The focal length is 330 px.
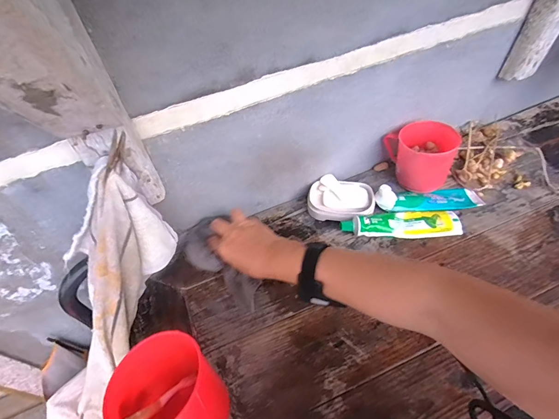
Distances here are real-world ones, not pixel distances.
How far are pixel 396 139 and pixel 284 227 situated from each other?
0.256m

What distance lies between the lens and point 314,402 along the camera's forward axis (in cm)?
41.9

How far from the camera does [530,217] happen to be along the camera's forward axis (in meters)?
0.565

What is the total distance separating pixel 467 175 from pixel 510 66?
0.208 meters

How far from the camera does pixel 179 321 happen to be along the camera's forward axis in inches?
19.72

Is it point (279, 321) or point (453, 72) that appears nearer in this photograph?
point (279, 321)

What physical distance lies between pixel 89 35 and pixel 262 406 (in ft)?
1.511

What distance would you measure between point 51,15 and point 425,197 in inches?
22.64

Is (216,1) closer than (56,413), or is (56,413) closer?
(216,1)

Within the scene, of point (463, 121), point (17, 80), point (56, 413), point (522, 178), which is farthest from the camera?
point (463, 121)

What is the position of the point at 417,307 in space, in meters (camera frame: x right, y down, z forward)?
(0.139, 0.099, 0.334)

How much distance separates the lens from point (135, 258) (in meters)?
0.424

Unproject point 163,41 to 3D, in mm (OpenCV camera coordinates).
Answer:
(-125, -181, 358)

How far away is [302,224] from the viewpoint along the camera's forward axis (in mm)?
595

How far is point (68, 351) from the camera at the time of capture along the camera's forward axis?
697 millimetres

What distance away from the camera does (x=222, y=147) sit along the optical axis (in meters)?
0.484

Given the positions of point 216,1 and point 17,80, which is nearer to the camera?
point 17,80

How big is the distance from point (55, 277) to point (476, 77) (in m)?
0.805

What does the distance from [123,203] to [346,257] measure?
0.264 meters

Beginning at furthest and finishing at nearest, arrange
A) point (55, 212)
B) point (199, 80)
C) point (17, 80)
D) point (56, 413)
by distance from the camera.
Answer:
point (56, 413)
point (55, 212)
point (199, 80)
point (17, 80)

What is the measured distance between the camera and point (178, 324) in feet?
1.632

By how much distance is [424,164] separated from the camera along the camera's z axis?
22.04 inches

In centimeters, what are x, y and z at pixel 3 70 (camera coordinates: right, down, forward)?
(-16.6, -8.3, 19.9)
